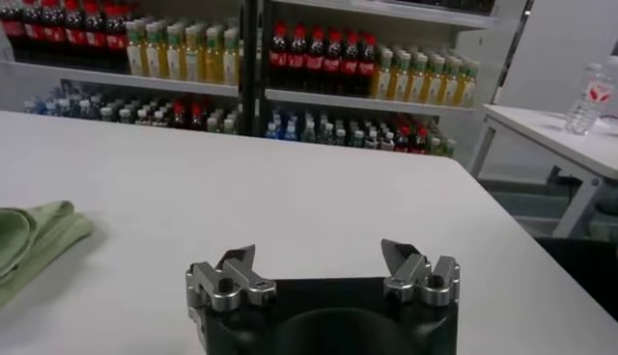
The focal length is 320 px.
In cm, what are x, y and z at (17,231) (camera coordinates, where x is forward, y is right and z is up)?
(30.8, -28.6, -4.8)

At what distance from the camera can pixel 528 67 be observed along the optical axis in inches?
72.37

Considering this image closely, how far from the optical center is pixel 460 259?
0.388 meters

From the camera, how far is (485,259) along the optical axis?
39.4cm

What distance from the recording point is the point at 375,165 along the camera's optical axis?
594 millimetres

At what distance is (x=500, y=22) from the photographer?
1.216m

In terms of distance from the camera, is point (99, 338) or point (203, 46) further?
point (203, 46)

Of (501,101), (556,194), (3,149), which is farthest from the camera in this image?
(556,194)

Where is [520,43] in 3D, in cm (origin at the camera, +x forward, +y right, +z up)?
(177.8, 116.8, 77.1)

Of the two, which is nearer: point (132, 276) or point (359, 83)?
point (132, 276)

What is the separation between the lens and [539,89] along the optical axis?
190.3cm

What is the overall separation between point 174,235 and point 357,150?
1.297ft

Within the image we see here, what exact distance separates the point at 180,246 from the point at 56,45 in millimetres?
1319

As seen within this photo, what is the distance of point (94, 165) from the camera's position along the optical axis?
47.3cm

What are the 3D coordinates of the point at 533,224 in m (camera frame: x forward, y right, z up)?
(2.076, 1.445, -0.281)

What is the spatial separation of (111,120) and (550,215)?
2686 millimetres

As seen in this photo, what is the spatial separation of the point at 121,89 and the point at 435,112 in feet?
4.716

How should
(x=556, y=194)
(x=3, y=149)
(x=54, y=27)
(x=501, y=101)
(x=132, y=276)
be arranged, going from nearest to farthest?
1. (x=132, y=276)
2. (x=3, y=149)
3. (x=54, y=27)
4. (x=501, y=101)
5. (x=556, y=194)

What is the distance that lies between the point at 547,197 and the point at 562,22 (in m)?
1.218

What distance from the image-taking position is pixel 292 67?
4.165 ft

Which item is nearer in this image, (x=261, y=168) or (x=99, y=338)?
(x=99, y=338)

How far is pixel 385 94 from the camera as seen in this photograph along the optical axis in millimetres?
1336

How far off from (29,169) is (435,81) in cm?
130.9
